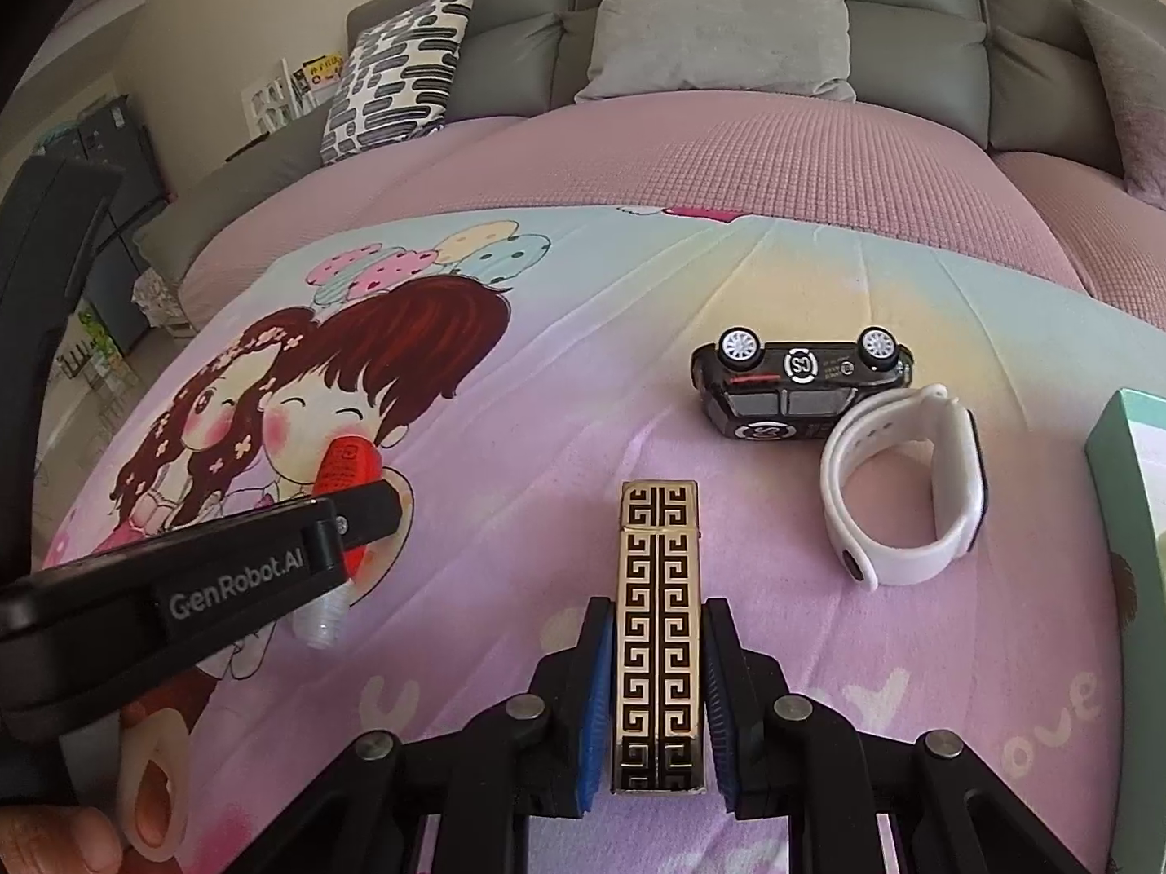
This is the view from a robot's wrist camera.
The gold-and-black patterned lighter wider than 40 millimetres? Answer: No.
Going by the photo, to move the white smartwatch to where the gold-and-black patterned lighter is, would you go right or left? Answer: Left.
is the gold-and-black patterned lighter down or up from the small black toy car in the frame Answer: Down.
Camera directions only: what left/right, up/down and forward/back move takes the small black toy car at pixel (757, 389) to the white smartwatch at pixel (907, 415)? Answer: Right: 47 millimetres, down: 7 millimetres and back: 6 millimetres.
